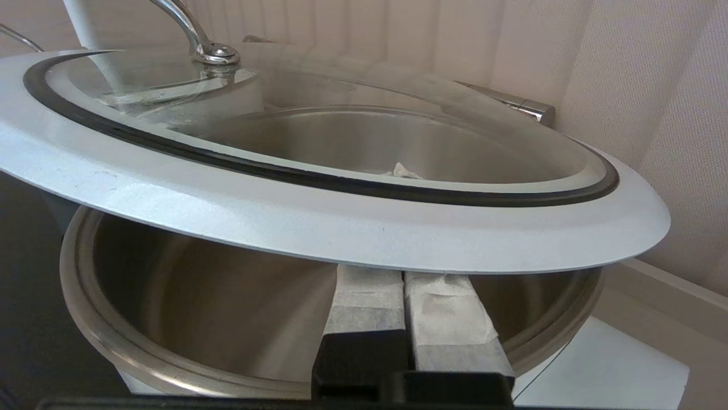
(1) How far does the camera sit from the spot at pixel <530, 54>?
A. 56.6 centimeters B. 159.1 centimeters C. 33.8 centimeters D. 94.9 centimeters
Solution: C. 33.8 centimeters
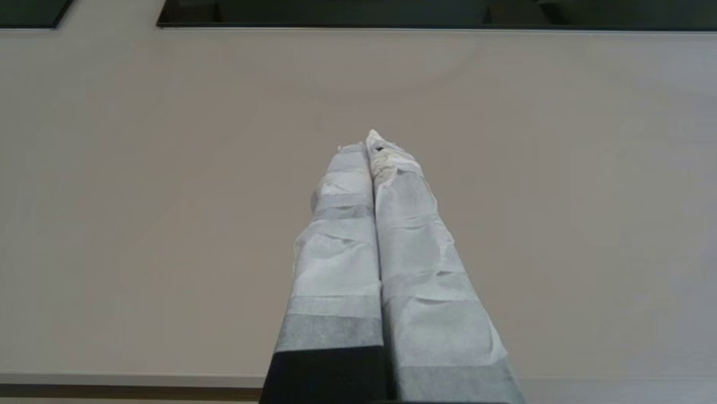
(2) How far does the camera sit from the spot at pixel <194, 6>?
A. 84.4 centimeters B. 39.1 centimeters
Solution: B. 39.1 centimeters
